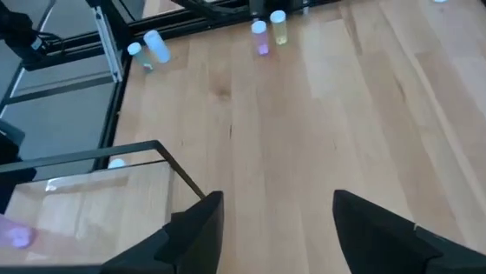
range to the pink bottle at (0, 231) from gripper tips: 29 cm
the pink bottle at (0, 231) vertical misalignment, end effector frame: down: 10 cm
